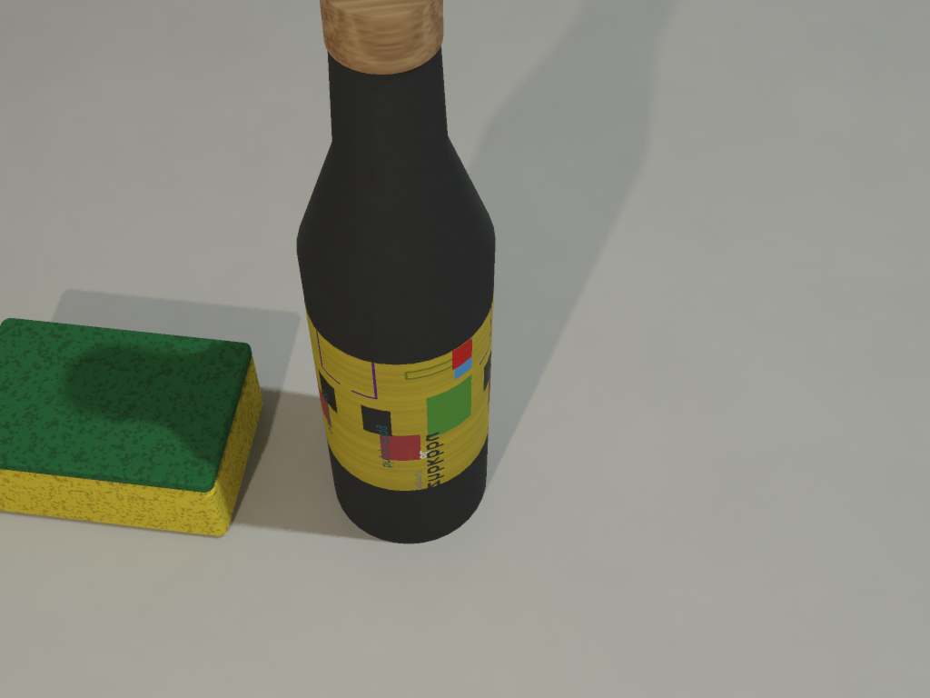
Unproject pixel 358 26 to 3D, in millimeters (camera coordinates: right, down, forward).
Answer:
(-25, -75, 279)

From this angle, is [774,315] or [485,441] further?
[774,315]

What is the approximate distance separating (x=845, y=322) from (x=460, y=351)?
225 millimetres

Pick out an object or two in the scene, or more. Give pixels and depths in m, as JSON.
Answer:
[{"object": "bottle", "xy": [398, 280], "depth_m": 0.335}]

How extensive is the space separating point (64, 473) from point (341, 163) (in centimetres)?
18.0

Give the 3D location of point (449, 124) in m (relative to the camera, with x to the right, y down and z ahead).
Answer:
(-0.008, -0.111, 0.591)

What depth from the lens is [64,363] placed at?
453mm

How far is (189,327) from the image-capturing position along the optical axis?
514 millimetres

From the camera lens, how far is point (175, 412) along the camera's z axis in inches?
17.31

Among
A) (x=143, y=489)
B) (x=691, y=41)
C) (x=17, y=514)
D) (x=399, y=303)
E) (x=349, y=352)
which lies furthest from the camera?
(x=691, y=41)

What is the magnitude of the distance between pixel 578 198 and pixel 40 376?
254mm

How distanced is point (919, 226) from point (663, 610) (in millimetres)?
235

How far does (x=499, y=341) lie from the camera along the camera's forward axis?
1.674ft

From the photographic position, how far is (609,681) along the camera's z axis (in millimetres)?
420

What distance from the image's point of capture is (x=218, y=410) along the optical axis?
440 millimetres

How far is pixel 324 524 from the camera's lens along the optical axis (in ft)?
1.498

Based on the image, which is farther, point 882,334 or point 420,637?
point 882,334

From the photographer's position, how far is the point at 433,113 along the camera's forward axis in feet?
1.011
